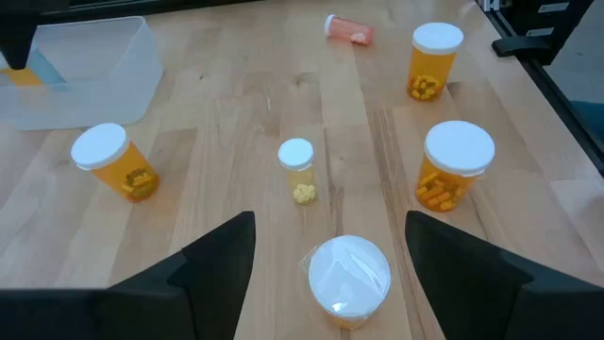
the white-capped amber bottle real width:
1.8 inches.
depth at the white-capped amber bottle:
6.5 inches.
